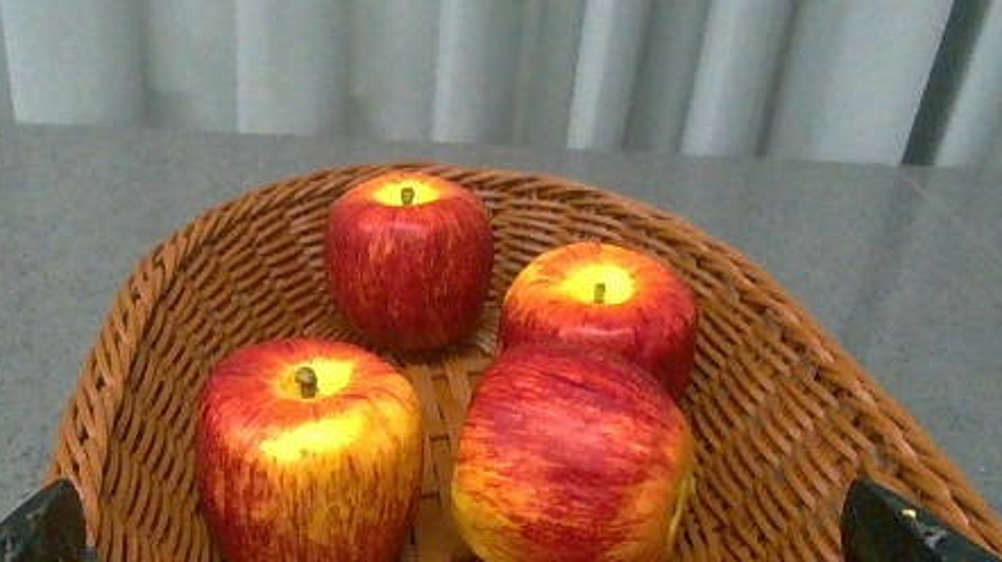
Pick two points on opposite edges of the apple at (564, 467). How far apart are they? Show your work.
Real size ~ 6.3 cm
Opposite edges: (461, 433), (683, 507)
Size in pixels = sqrt((683 - 461)**2 + (507 - 433)**2) = 234 px
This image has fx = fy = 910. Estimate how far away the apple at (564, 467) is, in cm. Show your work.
Distance from the camera = focal length * real size / size in pixels = 910 * 6.3 / 234 = 24.5 cm
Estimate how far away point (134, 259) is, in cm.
47.7
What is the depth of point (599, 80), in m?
0.634
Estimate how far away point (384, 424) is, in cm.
24.5
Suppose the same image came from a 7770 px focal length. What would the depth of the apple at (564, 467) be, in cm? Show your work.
Distance from the camera = focal length * real size / size in pixels = 7770 * 6.3 / 234 = 209.2 cm
